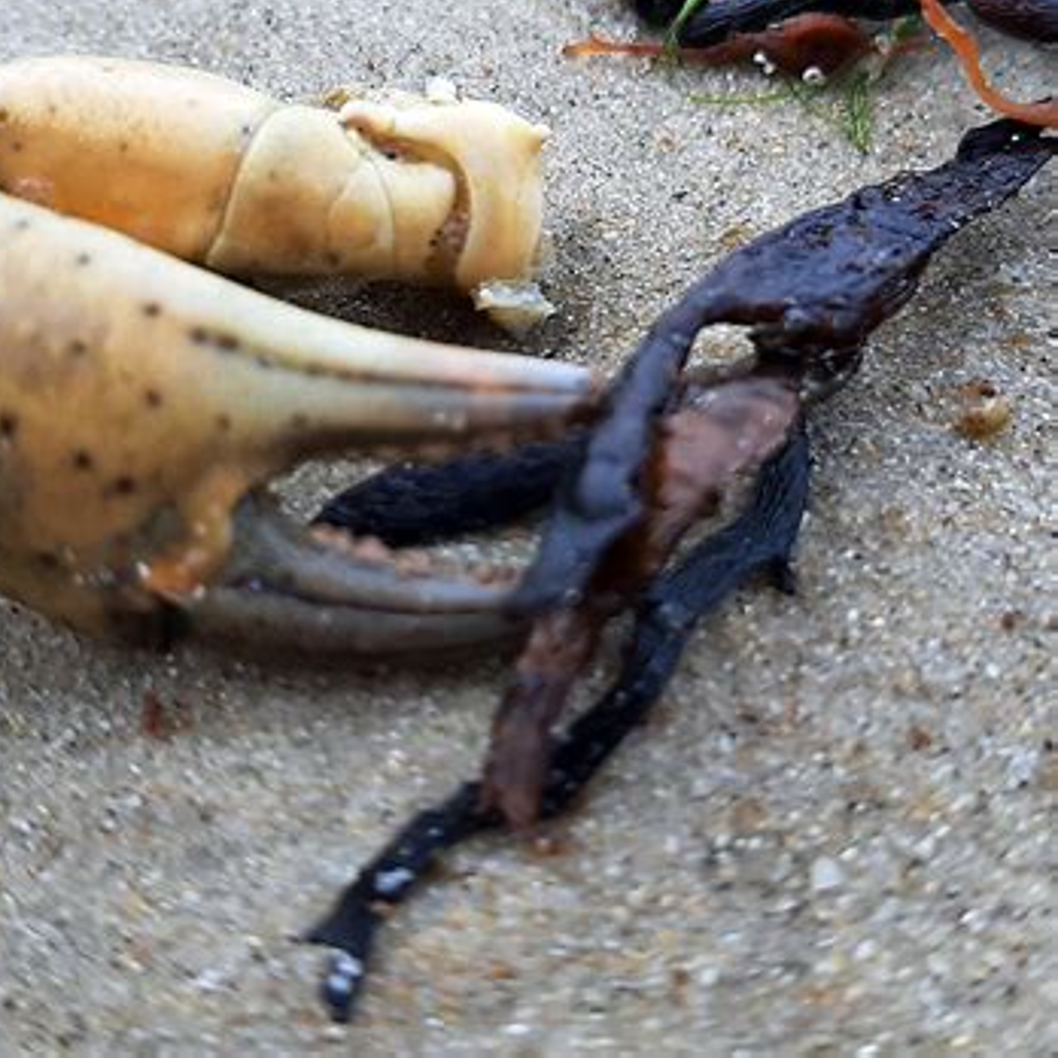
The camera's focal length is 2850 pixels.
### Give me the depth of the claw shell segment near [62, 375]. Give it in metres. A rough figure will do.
0.14 m or so.

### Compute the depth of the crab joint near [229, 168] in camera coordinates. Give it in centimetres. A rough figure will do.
Looks like 16 cm.

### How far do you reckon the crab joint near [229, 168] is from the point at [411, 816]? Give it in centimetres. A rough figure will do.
About 4 cm, straight-line.

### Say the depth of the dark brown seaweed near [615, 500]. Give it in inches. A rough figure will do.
Close to 6 in.

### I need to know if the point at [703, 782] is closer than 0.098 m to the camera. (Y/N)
N

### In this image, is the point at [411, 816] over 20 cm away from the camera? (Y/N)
N

